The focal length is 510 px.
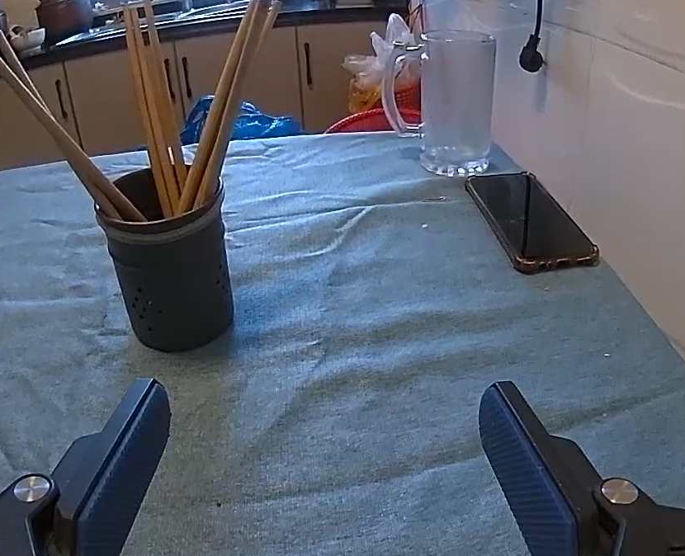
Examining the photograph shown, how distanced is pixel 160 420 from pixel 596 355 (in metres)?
0.289

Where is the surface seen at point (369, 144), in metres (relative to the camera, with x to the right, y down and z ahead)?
(0.034, -0.164, 0.612)

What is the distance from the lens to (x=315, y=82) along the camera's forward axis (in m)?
1.446

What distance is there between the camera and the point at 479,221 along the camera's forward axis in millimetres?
454

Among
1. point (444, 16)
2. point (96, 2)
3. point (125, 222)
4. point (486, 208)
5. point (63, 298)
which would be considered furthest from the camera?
point (96, 2)

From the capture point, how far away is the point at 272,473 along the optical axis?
0.247 metres

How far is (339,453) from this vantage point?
0.257 metres

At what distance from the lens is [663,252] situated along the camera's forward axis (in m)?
0.474

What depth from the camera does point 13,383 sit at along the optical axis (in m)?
0.288

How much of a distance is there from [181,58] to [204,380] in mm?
1328

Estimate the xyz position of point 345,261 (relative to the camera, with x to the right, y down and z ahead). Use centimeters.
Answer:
(0.2, -1.3, 40.4)

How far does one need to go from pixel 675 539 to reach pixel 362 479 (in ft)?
0.633

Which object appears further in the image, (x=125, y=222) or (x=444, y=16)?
(x=444, y=16)

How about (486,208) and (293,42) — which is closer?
(486,208)

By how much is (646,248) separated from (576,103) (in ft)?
0.755

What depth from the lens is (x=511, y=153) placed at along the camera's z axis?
84.2 centimetres

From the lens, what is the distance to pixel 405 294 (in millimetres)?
367

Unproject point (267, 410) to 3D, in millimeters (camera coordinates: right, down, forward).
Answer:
(-42, 76, 282)

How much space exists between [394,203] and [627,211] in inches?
11.56

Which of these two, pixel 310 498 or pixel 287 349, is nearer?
pixel 310 498

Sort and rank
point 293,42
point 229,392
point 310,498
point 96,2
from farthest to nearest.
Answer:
point 96,2
point 293,42
point 229,392
point 310,498

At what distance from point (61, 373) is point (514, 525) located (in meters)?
0.289

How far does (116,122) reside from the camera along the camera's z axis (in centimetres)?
142.7
